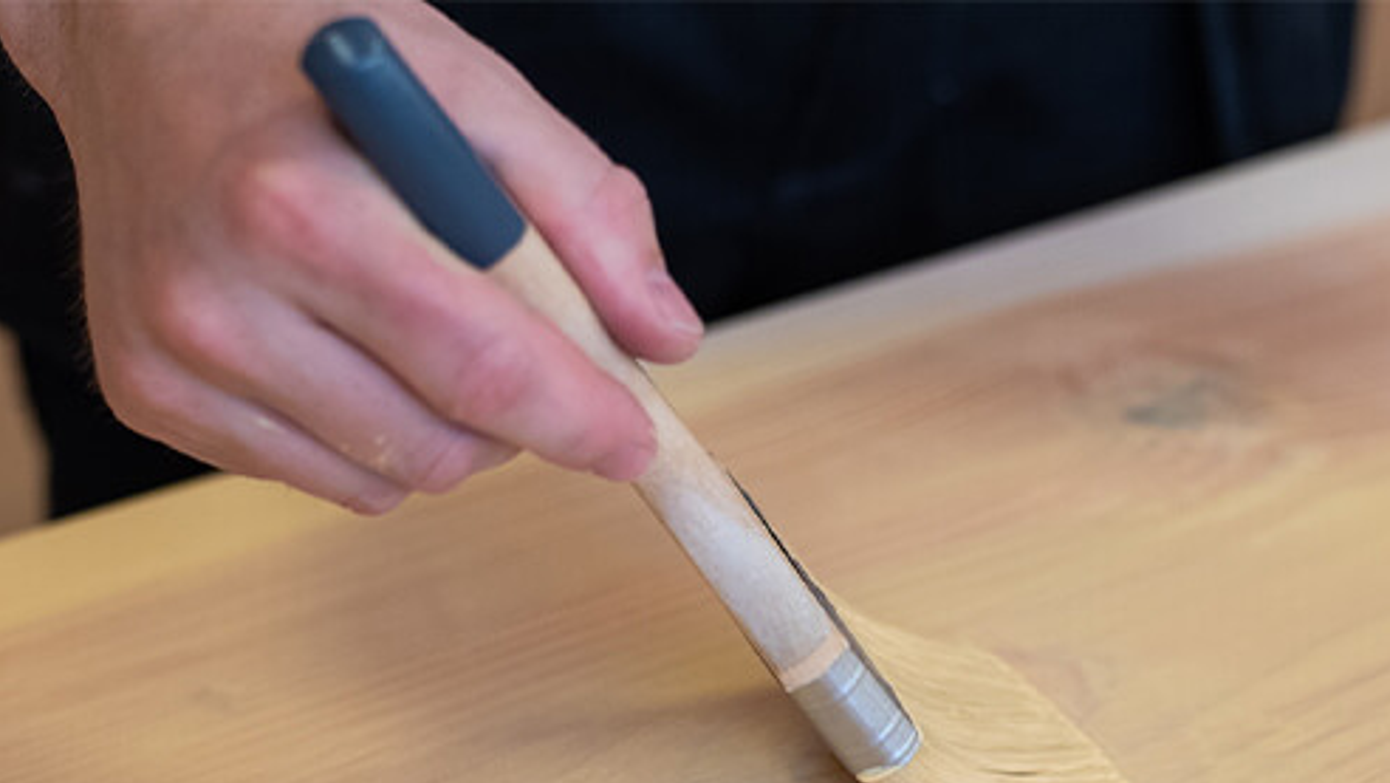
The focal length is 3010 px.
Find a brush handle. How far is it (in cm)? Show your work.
Pixel: (560, 301)
Edges: (323, 29), (826, 668)
Apparent size = sqrt((826 - 323)^2 + (668 - 29)^2) = 813 px
True size: about 14.8 cm
Distance from the camera = focal length * true size / apparent size = 3010 * 14.8 / 813 = 54.8 cm
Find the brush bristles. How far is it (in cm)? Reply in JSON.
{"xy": [981, 736], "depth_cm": 63.0}
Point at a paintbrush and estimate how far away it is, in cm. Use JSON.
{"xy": [803, 640], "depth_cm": 59.6}
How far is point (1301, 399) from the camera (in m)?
0.759
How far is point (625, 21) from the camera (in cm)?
82.3
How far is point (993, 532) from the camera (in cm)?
71.6
